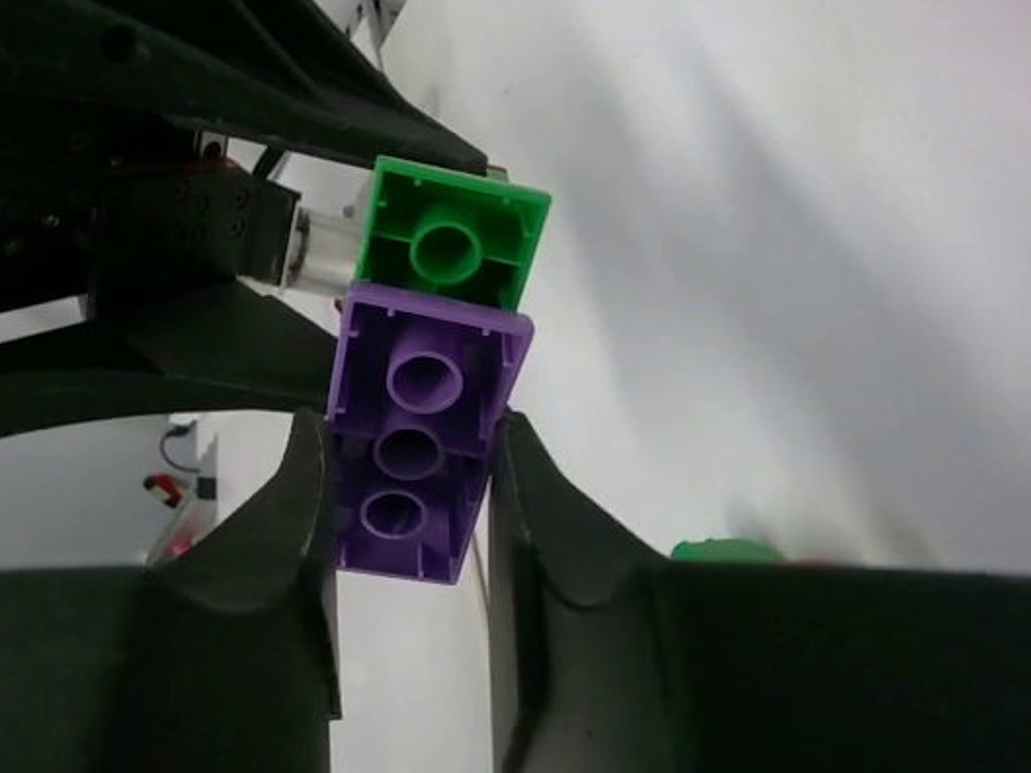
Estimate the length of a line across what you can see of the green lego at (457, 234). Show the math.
Physical size ≈ 2.8 cm
Opposite edges: (367, 216), (534, 250)
Size in the image = √((534 - 367)² + (250 - 216)²) = 170 px
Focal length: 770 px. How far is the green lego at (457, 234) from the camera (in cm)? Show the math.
Depth = focal length · physical size / size in the image = 770 · 2.8 / 170 = 12.7 cm
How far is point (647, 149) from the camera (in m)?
0.397
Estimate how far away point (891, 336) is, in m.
0.269
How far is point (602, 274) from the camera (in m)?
0.409
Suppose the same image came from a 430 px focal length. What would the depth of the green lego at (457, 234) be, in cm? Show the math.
Depth = focal length · physical size / size in the image = 430 · 2.8 / 170 = 7.1 cm
